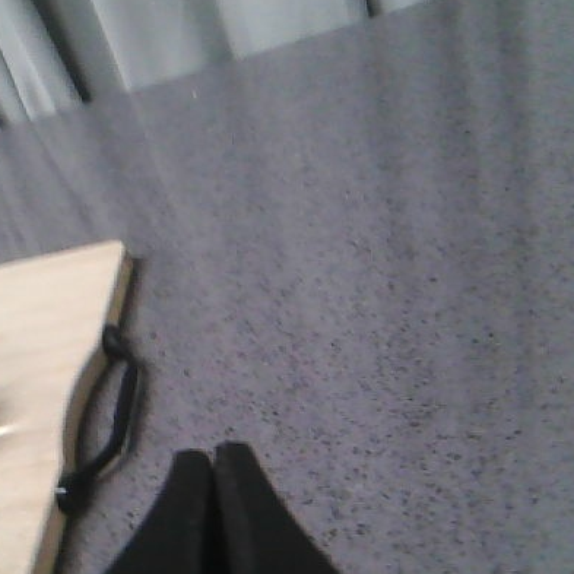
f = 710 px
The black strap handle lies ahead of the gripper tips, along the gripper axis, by 15.4 cm.
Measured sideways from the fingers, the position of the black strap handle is 5.8 cm to the left.
